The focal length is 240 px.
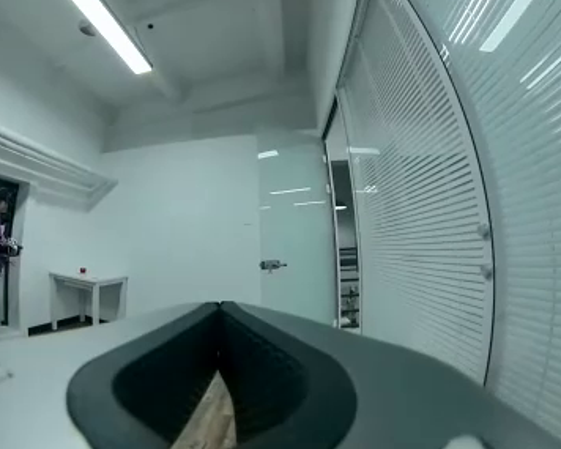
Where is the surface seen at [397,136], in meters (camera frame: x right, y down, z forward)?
(0.559, -0.386, 1.050)

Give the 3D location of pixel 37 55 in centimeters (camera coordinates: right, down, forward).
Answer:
(-268.6, -188.6, 135.9)

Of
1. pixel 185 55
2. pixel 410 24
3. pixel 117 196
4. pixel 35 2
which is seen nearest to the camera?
pixel 410 24

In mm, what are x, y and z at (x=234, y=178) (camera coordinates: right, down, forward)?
(-533, -531, 2710)

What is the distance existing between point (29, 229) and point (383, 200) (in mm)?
3411

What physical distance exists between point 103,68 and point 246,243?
288.0 cm

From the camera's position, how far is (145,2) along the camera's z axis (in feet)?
4.585

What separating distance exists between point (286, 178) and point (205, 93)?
1.885 m

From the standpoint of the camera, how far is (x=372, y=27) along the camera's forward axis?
0.989 meters

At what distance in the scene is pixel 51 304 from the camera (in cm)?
206.6

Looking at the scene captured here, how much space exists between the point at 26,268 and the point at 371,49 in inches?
146.48

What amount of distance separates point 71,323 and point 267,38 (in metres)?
4.341

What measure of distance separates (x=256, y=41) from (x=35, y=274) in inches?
152.99

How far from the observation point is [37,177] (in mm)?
1809

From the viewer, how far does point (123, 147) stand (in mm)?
2855

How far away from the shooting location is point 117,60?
78.71 inches

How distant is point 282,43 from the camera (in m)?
2.213

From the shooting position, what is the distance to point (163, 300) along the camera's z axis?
259.0cm

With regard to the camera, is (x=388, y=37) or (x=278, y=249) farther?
(x=278, y=249)

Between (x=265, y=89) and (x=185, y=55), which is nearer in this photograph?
(x=185, y=55)

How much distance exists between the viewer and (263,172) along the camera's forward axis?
6.916 ft

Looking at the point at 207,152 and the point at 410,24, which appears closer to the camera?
the point at 410,24

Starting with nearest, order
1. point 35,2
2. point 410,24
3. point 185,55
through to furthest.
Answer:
point 410,24 < point 35,2 < point 185,55
